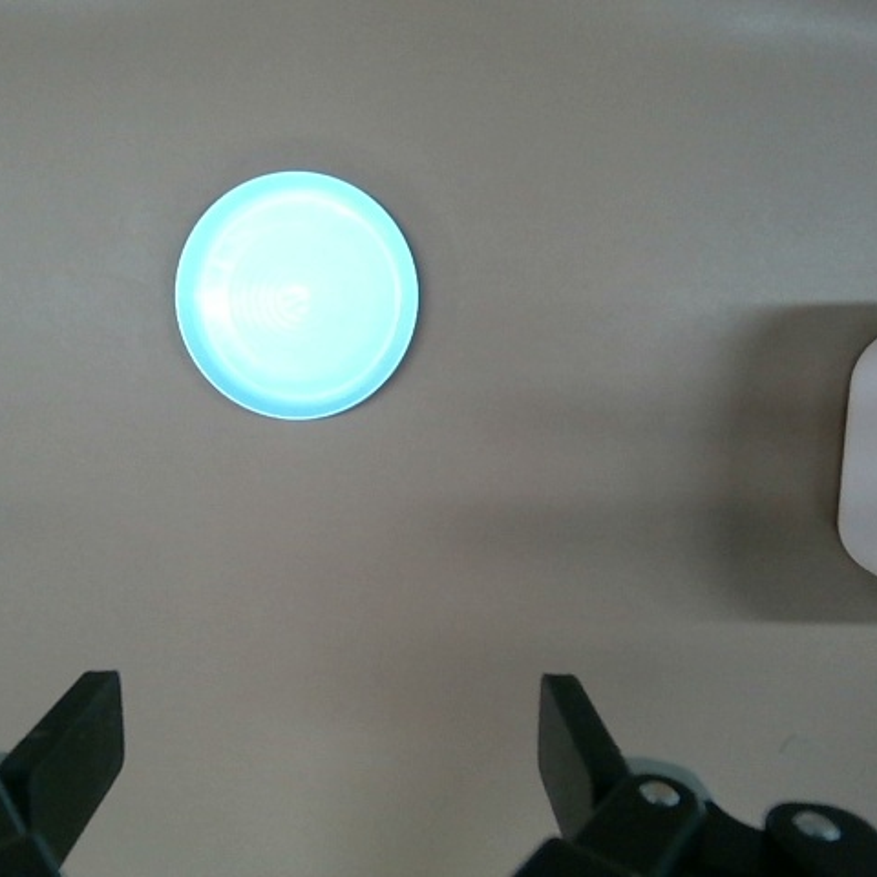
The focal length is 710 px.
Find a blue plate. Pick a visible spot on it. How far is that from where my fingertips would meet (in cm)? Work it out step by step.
Where the fingertips would meet: pixel (330, 714), depth ≈ 16.4 cm
Blue plate: pixel (298, 274), depth ≈ 54.6 cm
Ahead = object depth - fingertip depth = 54.6 - 16.4 = 38.2 cm
Right of the fingertips ≈ -4.8 cm
Down from the fingertips ≈ -19.4 cm
Distance = √(ahead² + right² + down²) = √(38.2² + (-4.8)² + (-19.4)²) = 43.1 cm
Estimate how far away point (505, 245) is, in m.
0.55
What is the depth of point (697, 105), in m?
0.53
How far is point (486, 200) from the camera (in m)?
0.54
